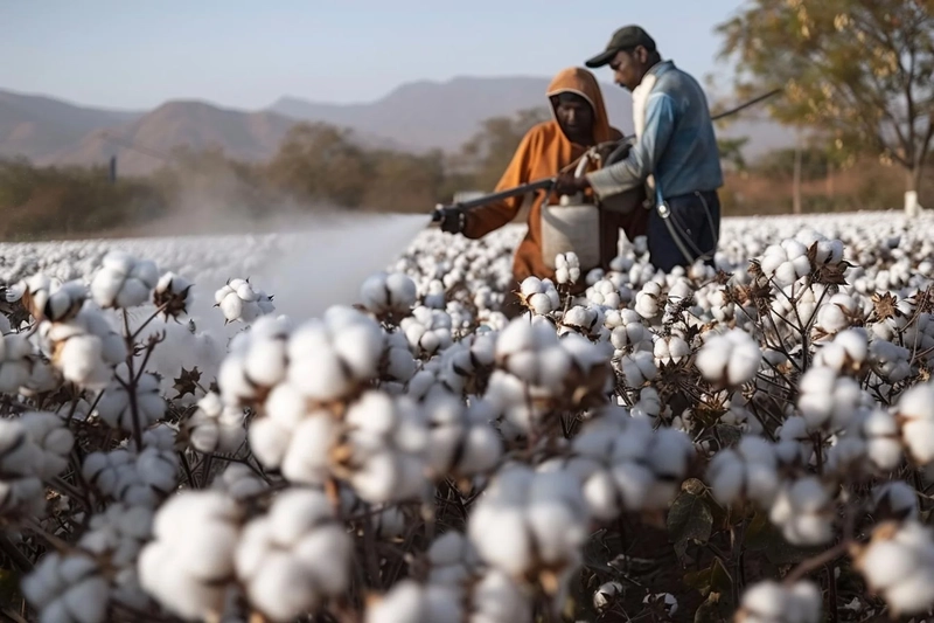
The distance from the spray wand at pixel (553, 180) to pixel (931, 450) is 2.88 m.
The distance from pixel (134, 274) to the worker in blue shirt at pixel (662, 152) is 2.78 m.
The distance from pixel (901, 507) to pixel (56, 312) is 1.61 m.
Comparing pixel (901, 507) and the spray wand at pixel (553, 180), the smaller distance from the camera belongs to pixel (901, 507).
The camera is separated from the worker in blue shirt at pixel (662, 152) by 4.87 m.
